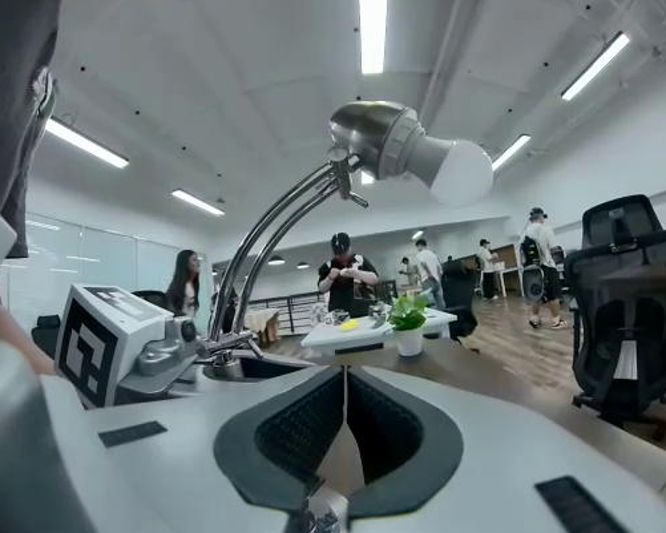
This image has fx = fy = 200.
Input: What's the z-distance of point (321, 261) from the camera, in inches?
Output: Around 193.1 inches.
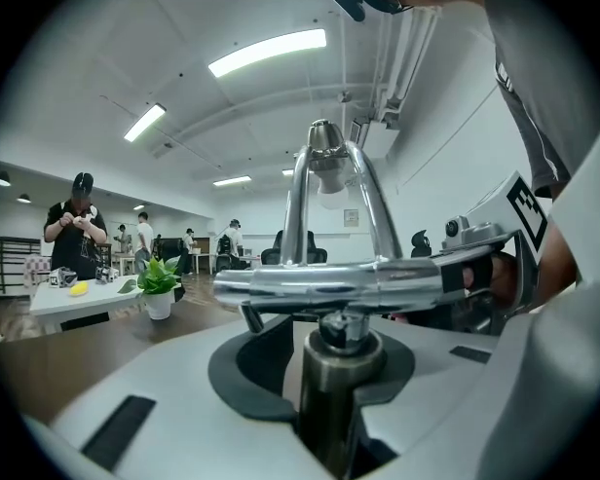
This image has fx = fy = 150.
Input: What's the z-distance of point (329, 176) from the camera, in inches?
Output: Around 6.7 inches.
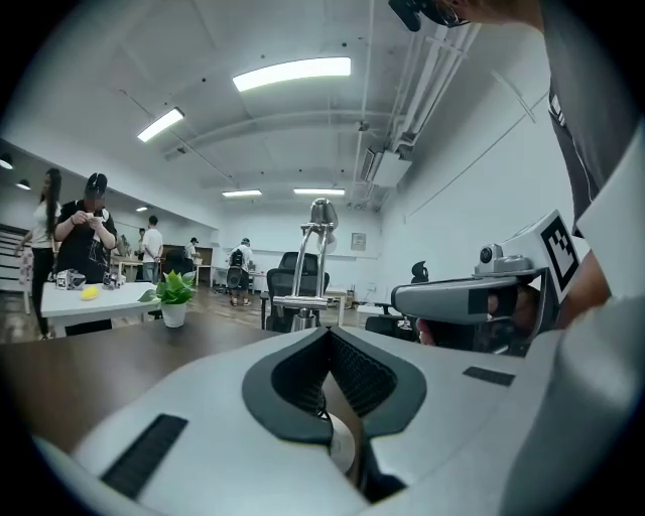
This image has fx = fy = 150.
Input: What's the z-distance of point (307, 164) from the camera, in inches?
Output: Around 130.7 inches.
